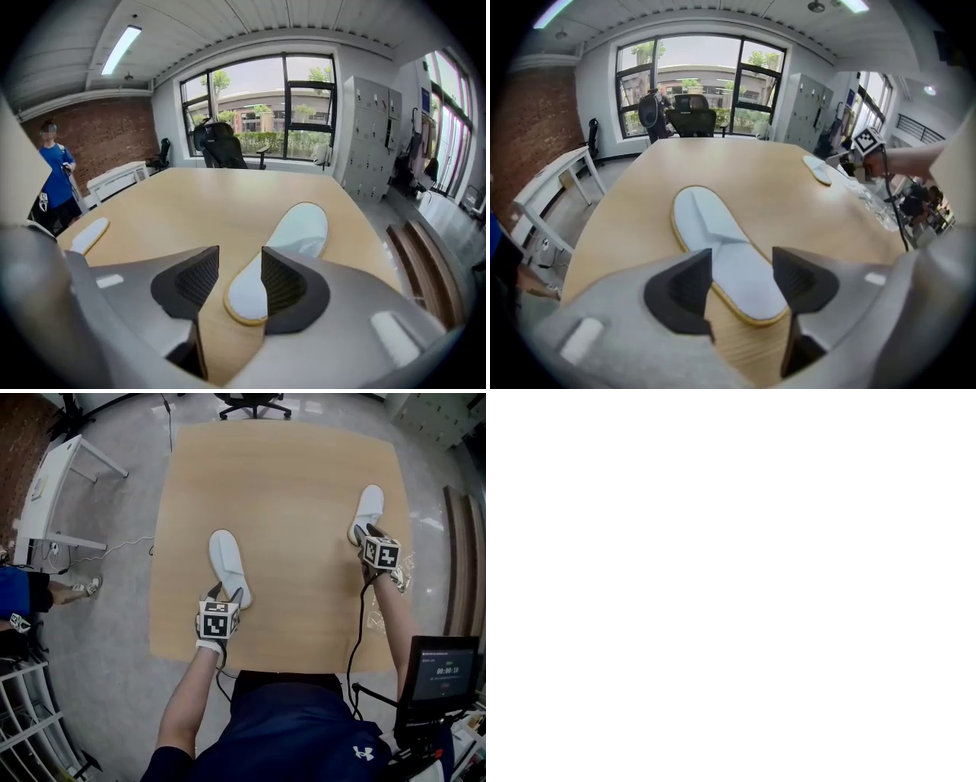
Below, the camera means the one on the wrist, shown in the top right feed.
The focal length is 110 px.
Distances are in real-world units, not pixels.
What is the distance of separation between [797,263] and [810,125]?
8.589 feet

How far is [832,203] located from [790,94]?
2.309 m

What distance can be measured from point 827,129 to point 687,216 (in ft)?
11.376

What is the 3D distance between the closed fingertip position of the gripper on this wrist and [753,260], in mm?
46

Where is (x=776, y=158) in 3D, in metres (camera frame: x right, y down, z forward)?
(0.179, -0.155, 0.488)

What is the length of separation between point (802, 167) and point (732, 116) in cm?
225.1

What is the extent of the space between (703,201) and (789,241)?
0.170 m

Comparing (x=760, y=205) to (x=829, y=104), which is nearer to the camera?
(x=760, y=205)

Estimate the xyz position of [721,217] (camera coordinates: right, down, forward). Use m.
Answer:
(-0.024, 0.041, 0.184)

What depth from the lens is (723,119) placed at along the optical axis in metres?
2.233

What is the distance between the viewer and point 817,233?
0.196 m

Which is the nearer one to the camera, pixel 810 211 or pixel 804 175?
pixel 810 211

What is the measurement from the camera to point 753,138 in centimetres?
232.8

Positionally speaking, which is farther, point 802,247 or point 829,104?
point 829,104

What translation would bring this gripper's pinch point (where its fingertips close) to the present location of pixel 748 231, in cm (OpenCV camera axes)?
(1.2, 1.4, 7.8)

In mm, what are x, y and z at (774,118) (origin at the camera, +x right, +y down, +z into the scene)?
(824, -1646, 2189)

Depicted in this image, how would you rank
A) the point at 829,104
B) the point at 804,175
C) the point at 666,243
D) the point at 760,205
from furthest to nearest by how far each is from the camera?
1. the point at 829,104
2. the point at 804,175
3. the point at 760,205
4. the point at 666,243

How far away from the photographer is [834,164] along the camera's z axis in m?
0.310

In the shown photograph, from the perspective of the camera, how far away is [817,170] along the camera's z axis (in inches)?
16.93

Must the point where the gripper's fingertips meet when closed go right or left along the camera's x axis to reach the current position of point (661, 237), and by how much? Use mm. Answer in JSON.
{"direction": "left", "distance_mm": 127}

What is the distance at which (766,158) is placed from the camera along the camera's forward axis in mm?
468

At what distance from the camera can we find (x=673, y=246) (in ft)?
0.489

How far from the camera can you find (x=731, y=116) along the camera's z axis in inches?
83.72

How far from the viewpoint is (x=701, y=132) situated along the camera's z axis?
111.8 cm

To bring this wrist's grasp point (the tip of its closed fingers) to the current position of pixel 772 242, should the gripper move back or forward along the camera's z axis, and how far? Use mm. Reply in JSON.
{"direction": "forward", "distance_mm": 67}

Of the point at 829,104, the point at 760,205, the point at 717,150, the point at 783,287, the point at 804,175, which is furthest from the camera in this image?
the point at 829,104

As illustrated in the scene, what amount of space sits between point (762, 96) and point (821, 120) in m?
1.325
